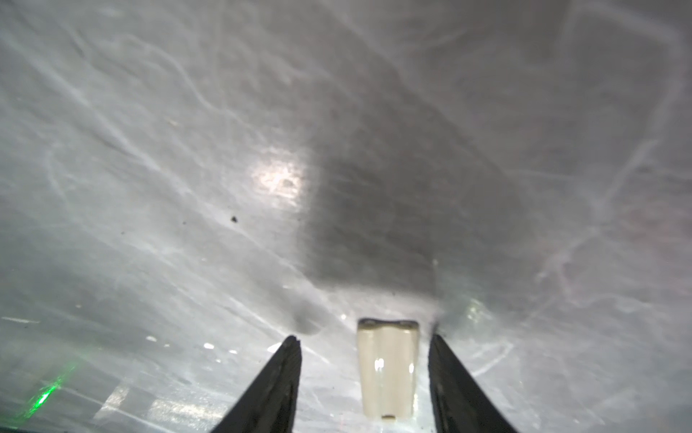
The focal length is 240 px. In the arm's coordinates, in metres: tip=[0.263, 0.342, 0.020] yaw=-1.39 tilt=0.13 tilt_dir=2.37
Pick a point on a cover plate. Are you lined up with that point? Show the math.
Cover plate: pixel (387, 369)
Where the gripper would land: (360, 342)
Offset right in the image ≈ 0.012 m
Offset up in the image ≈ -0.014 m
Image right, in the arm's axes = (cos(yaw), sin(yaw)) = (cos(-1.39), sin(-1.39)) = (0.180, -0.984)
Image up, in the arm's axes = (-sin(yaw), cos(yaw)) = (0.984, 0.180)
Move = offset right × image right + offset up × image up = 0.012 × (0.180, -0.984) + (-0.014) × (0.984, 0.180) = (-0.012, -0.014) m
New position = tip + move = (0.263, 0.342) + (-0.012, -0.014) = (0.251, 0.328) m
Distance to move = √((-0.012)² + (-0.014)²) = 0.018 m
Lined up (within 0.02 m)? 0.018 < 0.02, so yes
